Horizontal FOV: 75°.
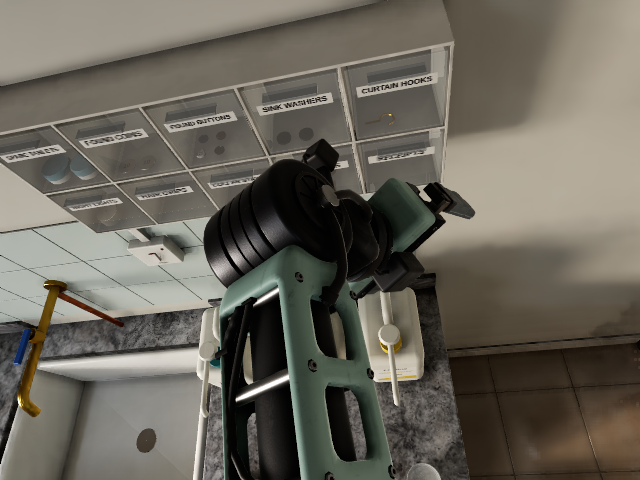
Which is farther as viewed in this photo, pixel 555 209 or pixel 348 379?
pixel 555 209

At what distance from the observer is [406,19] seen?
1.416 ft

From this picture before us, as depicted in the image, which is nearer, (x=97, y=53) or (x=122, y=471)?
(x=97, y=53)

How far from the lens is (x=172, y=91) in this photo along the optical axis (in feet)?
1.496

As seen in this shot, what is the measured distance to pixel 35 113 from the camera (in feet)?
1.609

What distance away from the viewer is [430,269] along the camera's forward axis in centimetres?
106.9

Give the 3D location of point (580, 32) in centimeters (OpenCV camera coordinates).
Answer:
(31.0, -24.7, 49.6)

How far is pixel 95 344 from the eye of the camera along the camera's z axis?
1.277 m

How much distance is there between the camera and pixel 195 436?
4.296 ft

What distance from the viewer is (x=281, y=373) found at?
19.7cm

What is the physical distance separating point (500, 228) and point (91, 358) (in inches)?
47.50

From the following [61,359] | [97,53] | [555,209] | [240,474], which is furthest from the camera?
[61,359]

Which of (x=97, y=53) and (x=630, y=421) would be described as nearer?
(x=97, y=53)

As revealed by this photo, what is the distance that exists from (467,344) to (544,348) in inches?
13.65

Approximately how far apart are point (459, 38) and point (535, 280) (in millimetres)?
861

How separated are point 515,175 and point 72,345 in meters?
1.320

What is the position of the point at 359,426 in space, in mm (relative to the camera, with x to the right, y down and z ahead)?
(96, 454, 1013)

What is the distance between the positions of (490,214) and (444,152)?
0.360 m

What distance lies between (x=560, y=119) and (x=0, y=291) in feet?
4.336

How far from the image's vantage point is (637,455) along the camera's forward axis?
61.39 inches

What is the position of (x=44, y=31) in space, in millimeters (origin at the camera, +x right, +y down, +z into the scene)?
(-313, -237, 473)

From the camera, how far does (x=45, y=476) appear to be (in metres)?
1.279

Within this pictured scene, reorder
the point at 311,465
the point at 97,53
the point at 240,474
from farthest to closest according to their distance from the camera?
1. the point at 97,53
2. the point at 240,474
3. the point at 311,465
